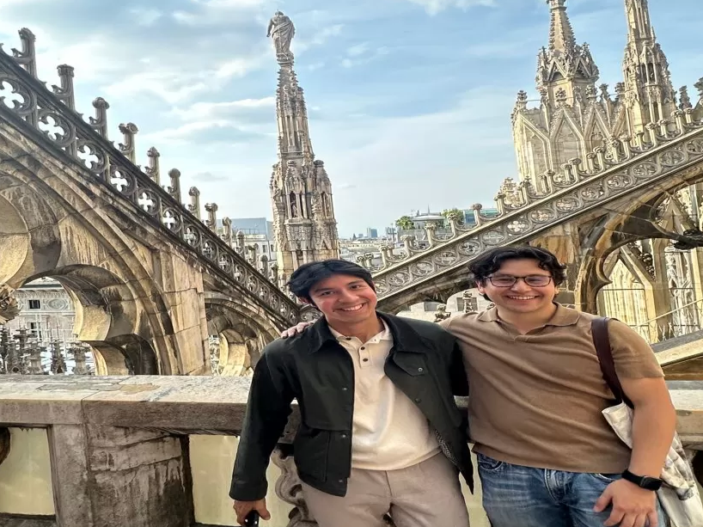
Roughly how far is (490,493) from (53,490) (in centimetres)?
188

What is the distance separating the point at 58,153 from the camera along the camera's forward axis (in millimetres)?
6792

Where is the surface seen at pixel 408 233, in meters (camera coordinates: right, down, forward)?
(1.26, -0.68, 11.97)

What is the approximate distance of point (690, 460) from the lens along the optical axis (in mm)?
2074

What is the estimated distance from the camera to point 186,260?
8.90 metres

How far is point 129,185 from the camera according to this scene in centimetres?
791

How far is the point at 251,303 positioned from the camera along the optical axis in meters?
10.6

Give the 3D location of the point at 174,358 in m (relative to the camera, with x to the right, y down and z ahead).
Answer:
(-2.76, 1.47, 8.46)

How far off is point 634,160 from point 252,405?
38.6 ft

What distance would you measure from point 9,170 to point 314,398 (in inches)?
245

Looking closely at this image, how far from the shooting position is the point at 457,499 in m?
1.92

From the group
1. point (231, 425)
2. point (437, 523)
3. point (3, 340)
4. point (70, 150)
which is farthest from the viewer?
point (3, 340)

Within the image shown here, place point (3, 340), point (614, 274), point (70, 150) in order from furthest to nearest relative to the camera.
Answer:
1. point (614, 274)
2. point (3, 340)
3. point (70, 150)

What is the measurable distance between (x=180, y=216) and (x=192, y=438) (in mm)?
6811

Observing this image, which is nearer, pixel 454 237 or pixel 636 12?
pixel 454 237

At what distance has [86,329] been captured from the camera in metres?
8.31

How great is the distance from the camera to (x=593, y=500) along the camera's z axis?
1.69 m

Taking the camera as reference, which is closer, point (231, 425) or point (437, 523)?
point (437, 523)

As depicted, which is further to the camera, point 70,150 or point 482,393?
point 70,150

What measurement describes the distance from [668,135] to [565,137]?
2020cm

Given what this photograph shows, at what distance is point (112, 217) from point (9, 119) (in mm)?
1792

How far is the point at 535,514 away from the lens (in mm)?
1788

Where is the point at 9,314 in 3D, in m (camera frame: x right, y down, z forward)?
(-4.02, 0.58, 6.32)
